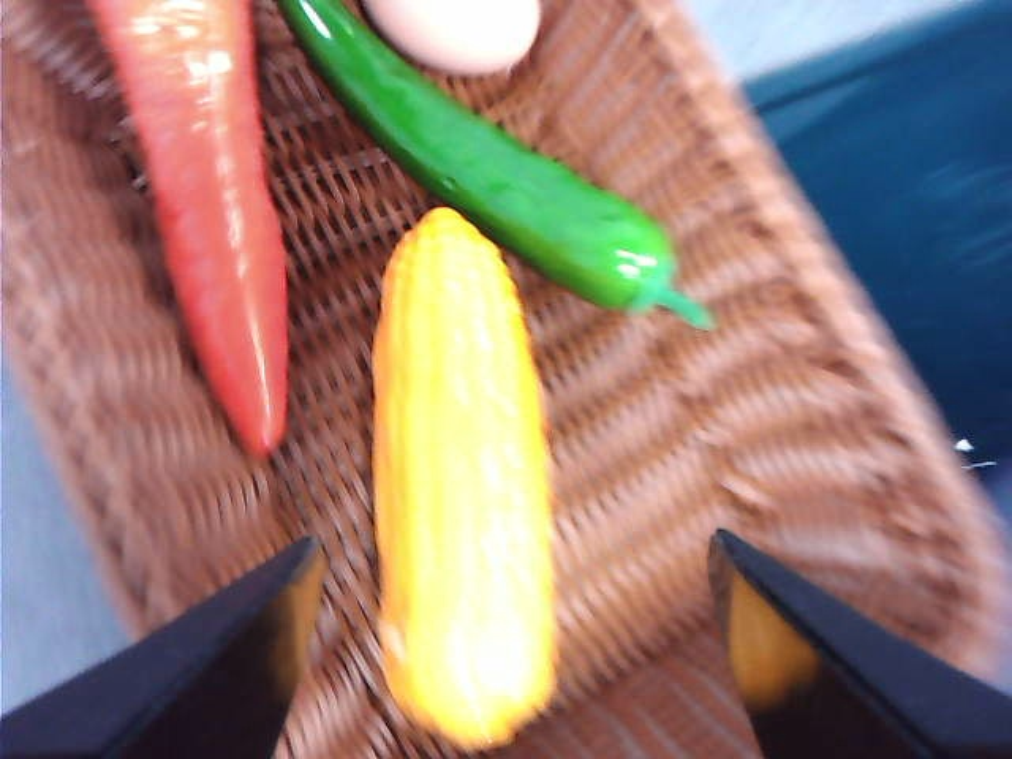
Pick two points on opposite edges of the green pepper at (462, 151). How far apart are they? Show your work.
Real size ≈ 16.0 cm
Opposite edges: (298, 37), (710, 324)
Size in pixels = √((710 - 298)² + (324 - 37)²) = 502 px
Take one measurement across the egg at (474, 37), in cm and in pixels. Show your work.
Real size ≈ 4.9 cm
Opposite edges: (386, 37), (535, 37)
Size in pixels = 535 - 386 = 149 px
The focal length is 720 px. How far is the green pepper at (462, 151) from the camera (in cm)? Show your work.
Distance from the camera = focal length · real size / size in pixels = 720 · 16.0 / 502 = 22.9 cm
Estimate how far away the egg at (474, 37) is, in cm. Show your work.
Distance from the camera = focal length · real size / size in pixels = 720 · 4.9 / 149 = 23.7 cm
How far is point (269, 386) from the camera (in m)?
0.21
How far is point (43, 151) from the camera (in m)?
0.19
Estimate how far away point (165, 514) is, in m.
0.17
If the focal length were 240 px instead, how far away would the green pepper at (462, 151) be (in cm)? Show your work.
Distance from the camera = focal length · real size / size in pixels = 240 · 16.0 / 502 = 7.6 cm
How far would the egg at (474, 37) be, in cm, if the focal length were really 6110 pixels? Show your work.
Distance from the camera = focal length · real size / size in pixels = 6110 · 4.9 / 149 = 200.9 cm
